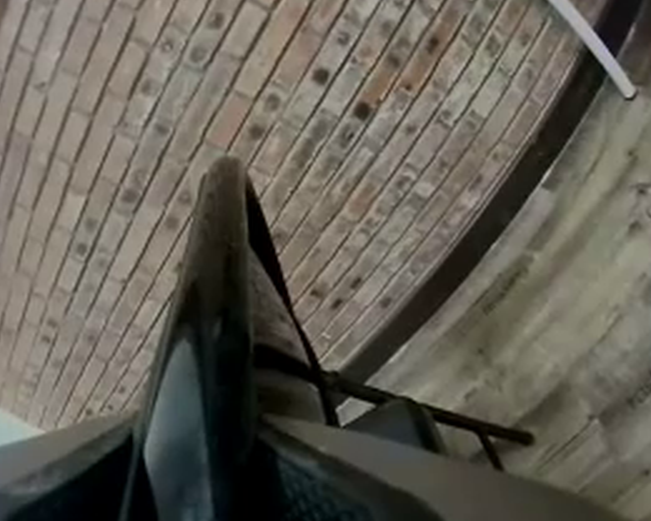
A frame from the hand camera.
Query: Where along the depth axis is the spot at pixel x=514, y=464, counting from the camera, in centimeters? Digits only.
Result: 68.9
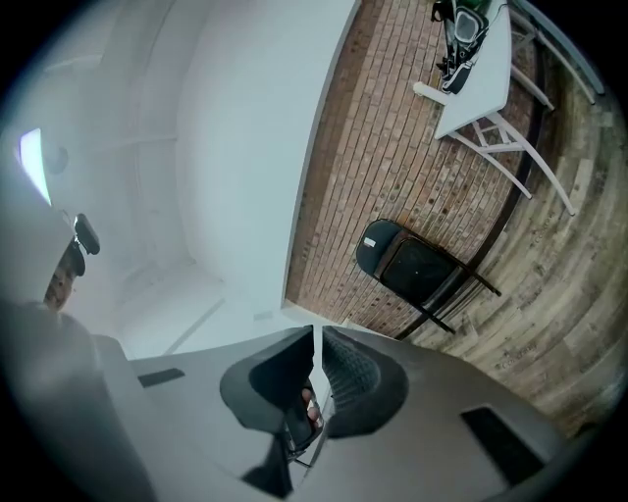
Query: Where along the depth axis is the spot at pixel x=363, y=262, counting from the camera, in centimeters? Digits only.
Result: 104.8
